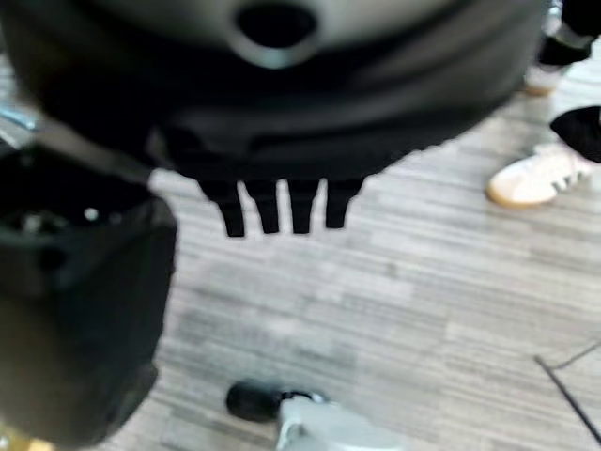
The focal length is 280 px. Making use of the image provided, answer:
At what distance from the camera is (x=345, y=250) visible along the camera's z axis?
59.6 cm

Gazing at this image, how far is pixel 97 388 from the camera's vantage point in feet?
0.304

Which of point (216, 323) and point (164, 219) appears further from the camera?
point (216, 323)

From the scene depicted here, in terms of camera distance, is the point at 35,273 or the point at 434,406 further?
the point at 434,406

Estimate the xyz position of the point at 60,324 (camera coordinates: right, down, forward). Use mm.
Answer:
(-61, 23, 71)

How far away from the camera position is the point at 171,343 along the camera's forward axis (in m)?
0.547

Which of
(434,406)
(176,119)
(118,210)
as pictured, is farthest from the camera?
(434,406)

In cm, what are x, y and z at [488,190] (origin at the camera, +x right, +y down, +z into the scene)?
(41.2, -9.4, 61.2)

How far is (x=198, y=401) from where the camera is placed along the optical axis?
19.83 inches

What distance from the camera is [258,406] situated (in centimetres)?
47.8

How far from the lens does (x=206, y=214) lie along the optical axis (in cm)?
65.6

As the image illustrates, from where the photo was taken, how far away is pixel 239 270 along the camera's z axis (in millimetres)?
597

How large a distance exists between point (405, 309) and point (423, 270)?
0.090 metres

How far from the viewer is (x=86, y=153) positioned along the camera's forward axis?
67mm

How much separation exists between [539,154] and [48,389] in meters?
0.837

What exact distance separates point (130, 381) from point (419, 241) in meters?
0.574

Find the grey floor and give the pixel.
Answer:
(423, 309)

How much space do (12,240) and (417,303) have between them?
0.575m
